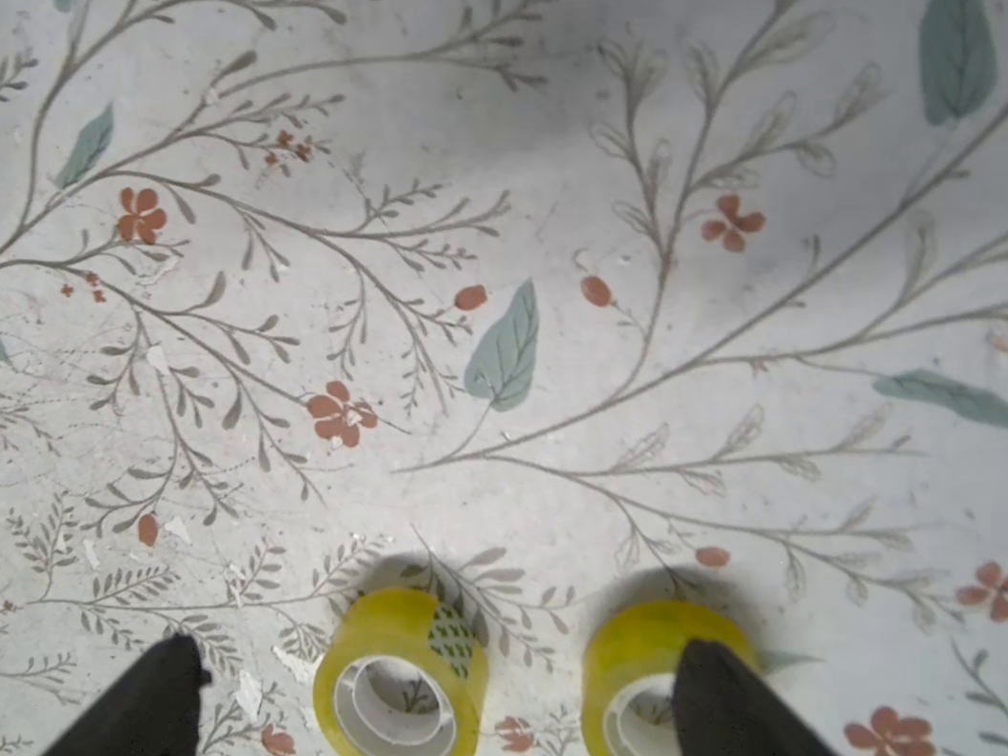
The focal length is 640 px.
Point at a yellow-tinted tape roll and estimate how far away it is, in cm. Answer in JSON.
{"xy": [393, 691], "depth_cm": 20.0}
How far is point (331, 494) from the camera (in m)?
0.188
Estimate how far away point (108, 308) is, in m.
0.190
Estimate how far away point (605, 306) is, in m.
0.158
